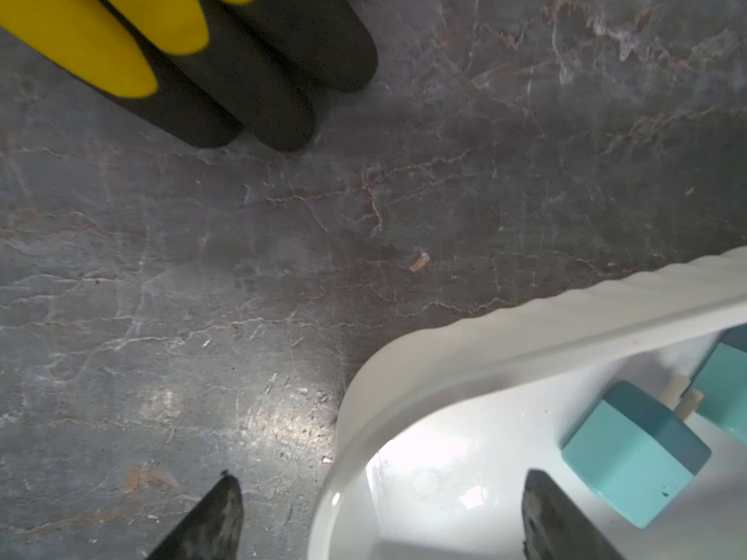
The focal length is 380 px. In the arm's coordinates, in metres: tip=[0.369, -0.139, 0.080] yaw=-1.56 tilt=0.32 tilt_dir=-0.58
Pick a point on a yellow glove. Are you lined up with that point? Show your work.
Yellow glove: pixel (137, 29)
Where the gripper would land: (349, 396)
Gap right in the image ≈ -0.058 m
Gap up in the image ≈ 0.115 m
Image right, in the arm's axes = (cos(yaw), sin(yaw)) = (cos(-1.56), sin(-1.56)) = (0.011, -1.000)
Image up, in the arm's axes = (-sin(yaw), cos(yaw)) = (1.000, 0.011)
Move = gap right * image right + gap up * image up = -0.058 * (0.011, -1.000) + 0.115 * (1.000, 0.011) = (0.114, 0.059) m
Goal = tip + move = (0.369, -0.139) + (0.114, 0.059) = (0.483, -0.080) m
Distance to move = sqrt(0.114^2 + 0.059^2) = 0.128 m
Lined up (within 0.02 m)? 0.128 >= 0.02, so no
